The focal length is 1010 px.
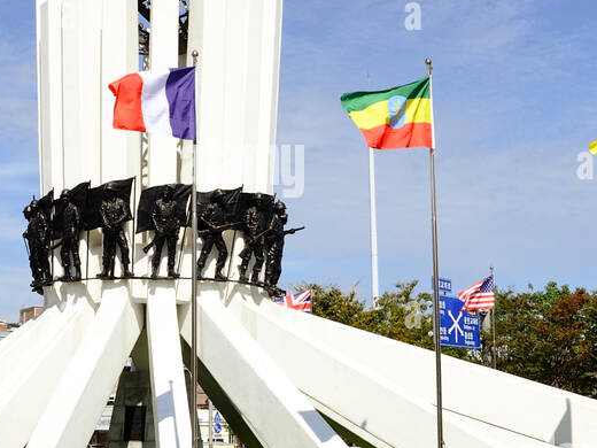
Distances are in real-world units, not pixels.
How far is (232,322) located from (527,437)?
6552 millimetres

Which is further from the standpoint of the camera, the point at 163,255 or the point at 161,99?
the point at 163,255

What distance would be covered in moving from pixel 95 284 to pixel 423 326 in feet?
79.1

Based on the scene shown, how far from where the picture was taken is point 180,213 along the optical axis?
72.4 ft

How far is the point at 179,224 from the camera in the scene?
2201 cm

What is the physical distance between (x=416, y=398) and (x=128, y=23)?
10.7m

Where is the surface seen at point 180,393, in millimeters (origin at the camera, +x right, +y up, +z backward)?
(-2305, -3299, -19585)

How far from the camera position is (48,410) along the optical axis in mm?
18097

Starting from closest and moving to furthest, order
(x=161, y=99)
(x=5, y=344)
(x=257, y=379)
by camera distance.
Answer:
(x=161, y=99), (x=257, y=379), (x=5, y=344)

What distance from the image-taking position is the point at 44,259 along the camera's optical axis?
23.6 meters

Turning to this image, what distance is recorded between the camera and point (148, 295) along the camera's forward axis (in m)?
22.1

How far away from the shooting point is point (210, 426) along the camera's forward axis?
51332mm

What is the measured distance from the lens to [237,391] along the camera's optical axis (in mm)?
20271

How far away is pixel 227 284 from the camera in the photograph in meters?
22.9

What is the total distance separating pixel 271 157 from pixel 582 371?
21.0 meters

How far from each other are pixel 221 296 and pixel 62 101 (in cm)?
584

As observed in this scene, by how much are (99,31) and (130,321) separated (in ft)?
22.1

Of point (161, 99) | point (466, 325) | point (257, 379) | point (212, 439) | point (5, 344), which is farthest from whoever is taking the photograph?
point (212, 439)

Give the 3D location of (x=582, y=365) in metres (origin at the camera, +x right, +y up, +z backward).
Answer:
(10.93, -5.47, -39.70)

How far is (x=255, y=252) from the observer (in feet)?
76.2

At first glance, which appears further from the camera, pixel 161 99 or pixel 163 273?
pixel 163 273

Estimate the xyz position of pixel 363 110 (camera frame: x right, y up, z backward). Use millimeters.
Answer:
(976, 1725, -15457)
